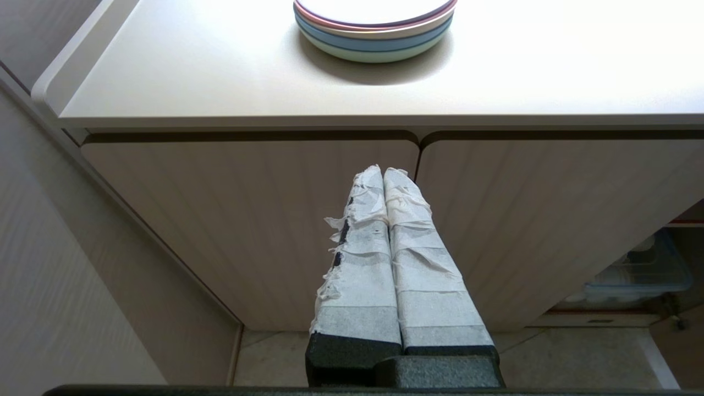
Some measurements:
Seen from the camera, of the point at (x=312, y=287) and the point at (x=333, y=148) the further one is the point at (x=312, y=287).
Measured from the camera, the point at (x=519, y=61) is 42.4 cm away.
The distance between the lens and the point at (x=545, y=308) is 89.0 cm.
